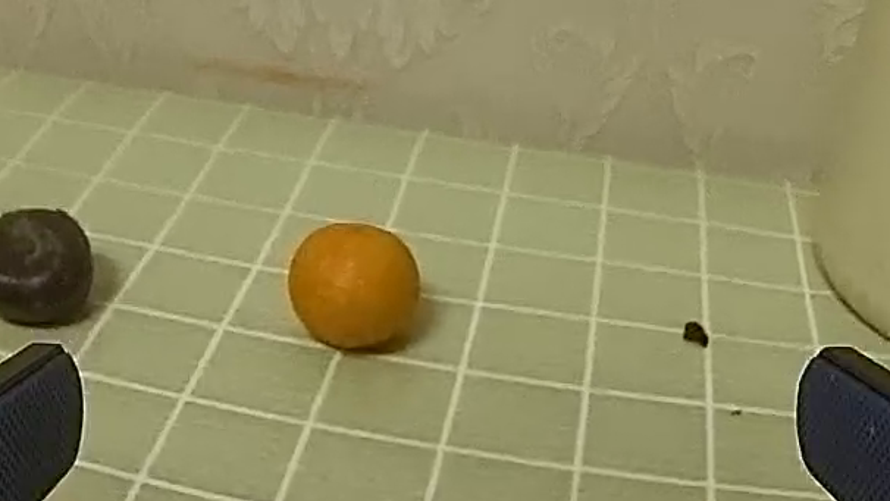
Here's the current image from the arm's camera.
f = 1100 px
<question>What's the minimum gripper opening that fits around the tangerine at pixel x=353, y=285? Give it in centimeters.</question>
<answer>Best guess: 4.2 cm.</answer>
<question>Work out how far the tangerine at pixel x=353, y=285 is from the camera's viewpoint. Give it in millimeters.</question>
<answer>Roughly 324 mm from the viewpoint.</answer>
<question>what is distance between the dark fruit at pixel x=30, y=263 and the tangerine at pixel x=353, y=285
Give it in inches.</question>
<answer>Estimated: 4.1 in.</answer>
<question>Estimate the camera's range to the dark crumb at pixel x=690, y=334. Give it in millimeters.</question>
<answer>The camera is 353 mm from the dark crumb at pixel x=690, y=334.</answer>
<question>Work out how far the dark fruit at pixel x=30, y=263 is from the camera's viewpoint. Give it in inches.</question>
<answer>It's 12.9 in away.</answer>
